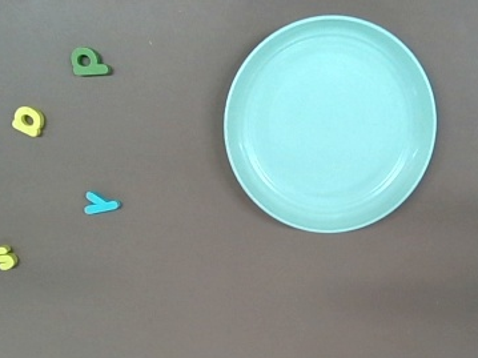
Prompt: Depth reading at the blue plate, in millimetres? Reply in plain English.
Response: I'd say 495 mm.

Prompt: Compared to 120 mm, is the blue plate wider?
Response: yes

